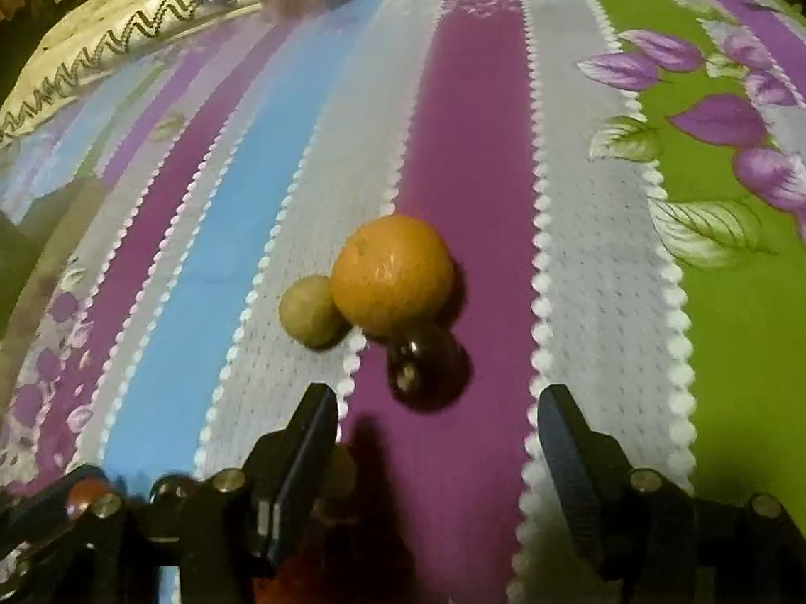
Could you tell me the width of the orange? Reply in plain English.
About 4.2 cm across.
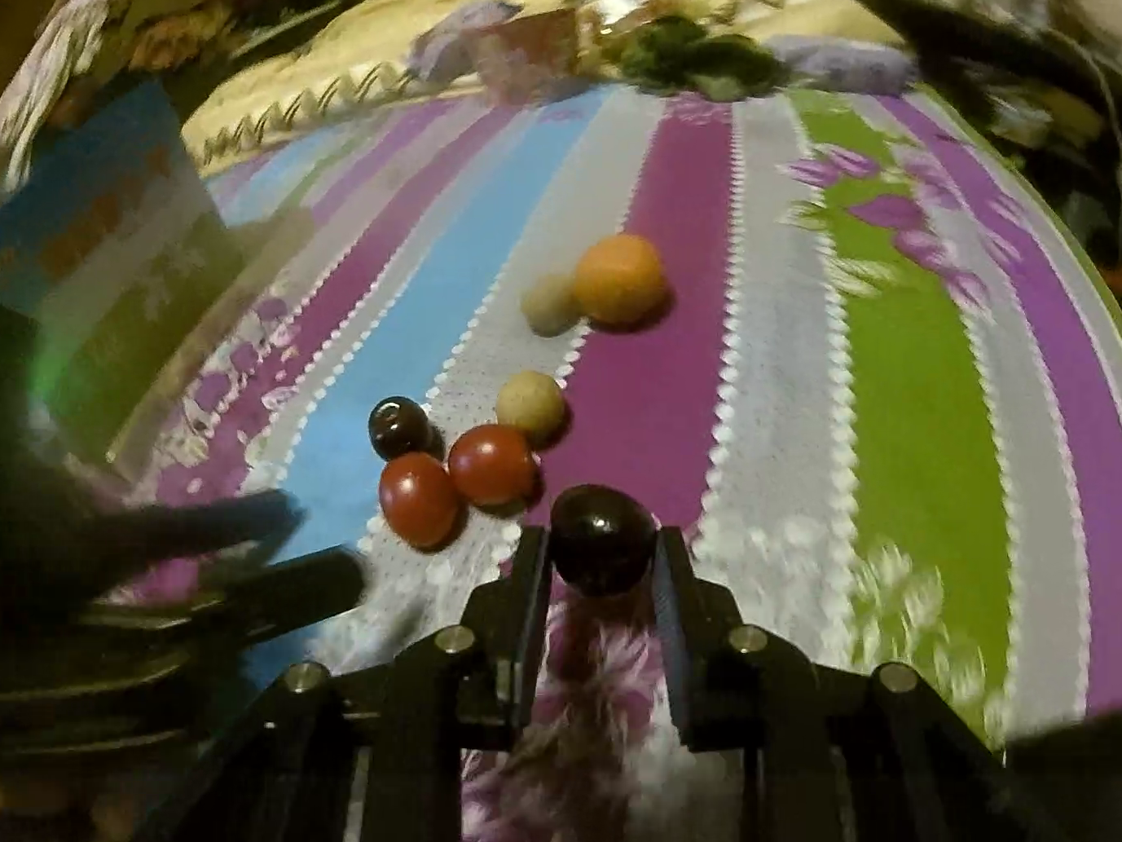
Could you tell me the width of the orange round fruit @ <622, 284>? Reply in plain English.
About 3.9 cm across.
